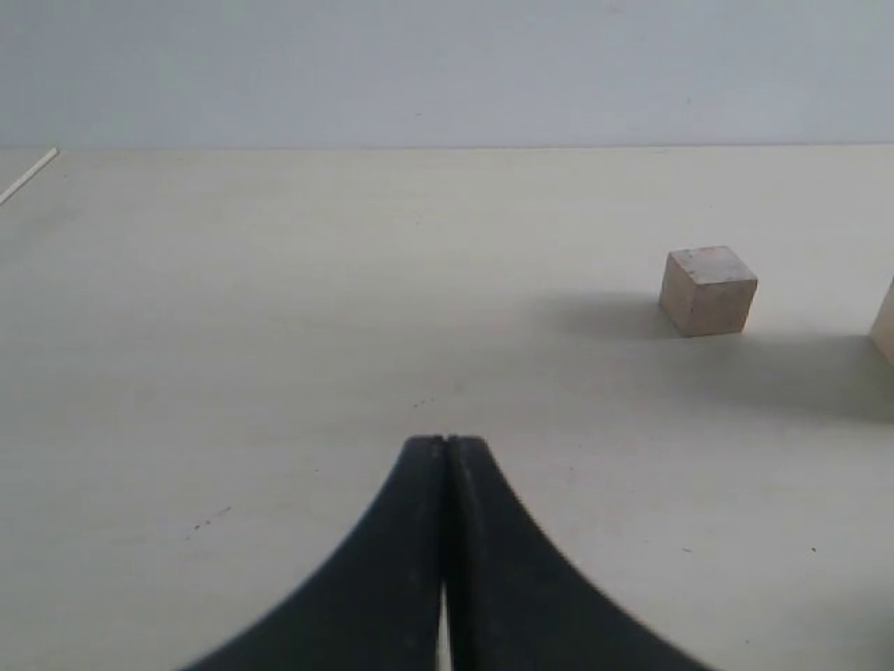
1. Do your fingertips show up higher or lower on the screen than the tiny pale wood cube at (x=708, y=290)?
lower
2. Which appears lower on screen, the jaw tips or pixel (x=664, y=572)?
pixel (x=664, y=572)
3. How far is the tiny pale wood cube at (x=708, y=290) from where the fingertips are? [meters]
0.330
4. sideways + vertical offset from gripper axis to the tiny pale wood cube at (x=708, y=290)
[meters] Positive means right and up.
(0.155, -0.063)
